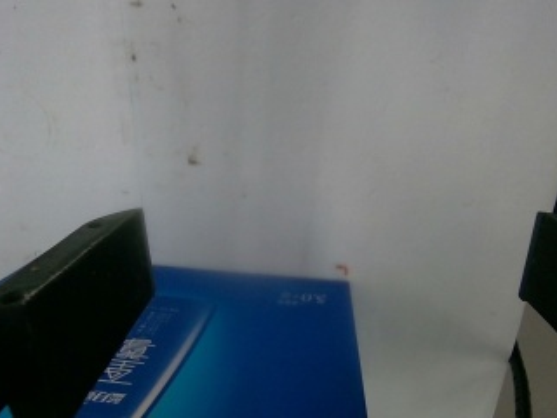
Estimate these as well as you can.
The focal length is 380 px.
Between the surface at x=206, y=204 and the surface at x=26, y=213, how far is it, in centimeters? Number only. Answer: 14.0
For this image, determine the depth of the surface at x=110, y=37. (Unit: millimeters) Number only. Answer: 247
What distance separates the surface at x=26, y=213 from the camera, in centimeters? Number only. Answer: 29.7
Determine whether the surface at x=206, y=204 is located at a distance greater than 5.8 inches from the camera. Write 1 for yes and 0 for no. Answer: 1
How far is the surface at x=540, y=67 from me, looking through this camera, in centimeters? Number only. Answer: 22.7
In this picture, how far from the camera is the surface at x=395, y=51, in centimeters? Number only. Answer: 23.2
